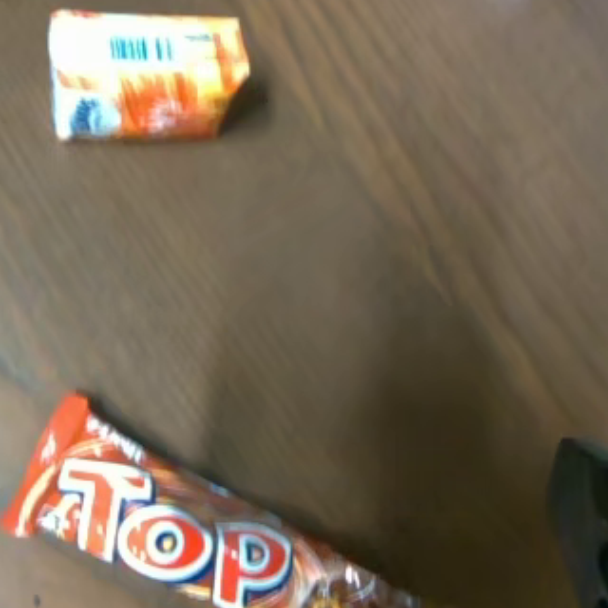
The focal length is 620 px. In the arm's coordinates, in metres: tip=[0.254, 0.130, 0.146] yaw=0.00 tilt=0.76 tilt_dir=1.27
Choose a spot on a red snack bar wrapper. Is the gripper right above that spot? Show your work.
Red snack bar wrapper: pixel (107, 498)
Where the gripper would land: (121, 480)
Gap right in the picture: about -0.005 m
Gap up in the picture: about -0.006 m
Picture right, in the arm's axes = (cos(yaw), sin(yaw)) = (cos(0.00), sin(0.00)) = (1.000, 0.000)
Picture up, in the arm's axes = (-sin(yaw), cos(yaw)) = (0.000, 1.000)
Move = gap right * picture right + gap up * picture up = -0.005 * (1.000, 0.000) + (-0.006) * (0.000, 1.000) = (-0.005, -0.006) m
New position = tip + move = (0.254, 0.130) + (-0.005, -0.006) = (0.249, 0.124) m
Distance to move = sqrt((-0.005)^2 + (-0.006)^2) = 0.008 m
Lined up (within 0.02 m)? 0.008 < 0.02, so yes
